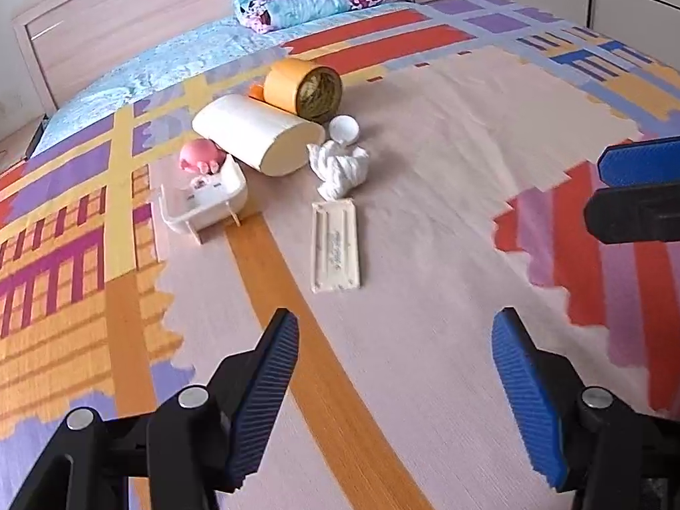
Does moving the flat cream card at (337, 245) a short way to the right in the image take it farther from the pink toy at (200, 157)?
A) no
B) yes
-> B
Which is nearer the right edge of the frame, the flat cream card at (337, 245) or the pink toy at (200, 157)?
A) the flat cream card
B) the pink toy
-> A
